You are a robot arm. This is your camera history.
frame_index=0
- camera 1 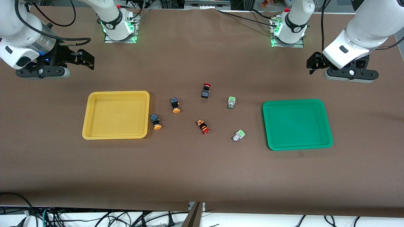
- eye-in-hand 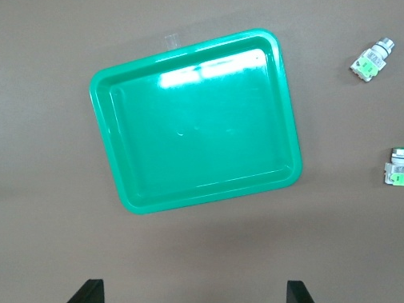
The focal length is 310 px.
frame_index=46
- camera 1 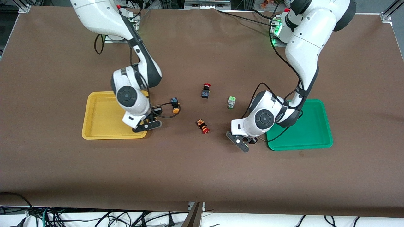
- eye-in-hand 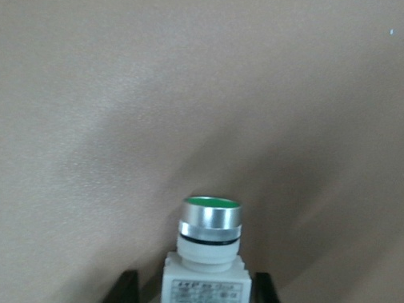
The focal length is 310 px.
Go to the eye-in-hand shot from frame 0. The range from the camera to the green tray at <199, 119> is 566 mm.
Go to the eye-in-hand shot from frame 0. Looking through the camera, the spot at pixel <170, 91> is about 564 mm away.
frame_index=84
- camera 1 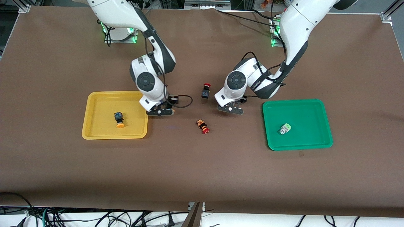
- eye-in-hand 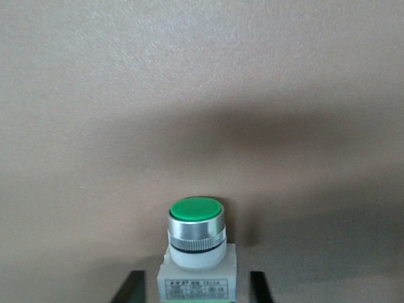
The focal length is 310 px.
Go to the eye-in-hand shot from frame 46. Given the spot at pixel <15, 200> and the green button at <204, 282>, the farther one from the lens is the spot at pixel <15, 200>.
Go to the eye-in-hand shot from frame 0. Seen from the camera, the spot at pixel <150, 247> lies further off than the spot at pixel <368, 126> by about 103 mm.
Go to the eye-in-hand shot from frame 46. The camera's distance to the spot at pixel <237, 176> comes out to 157 mm.
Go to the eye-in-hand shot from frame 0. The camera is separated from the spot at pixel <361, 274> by 569 mm.
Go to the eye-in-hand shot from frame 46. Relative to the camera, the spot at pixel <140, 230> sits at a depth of 156 mm.
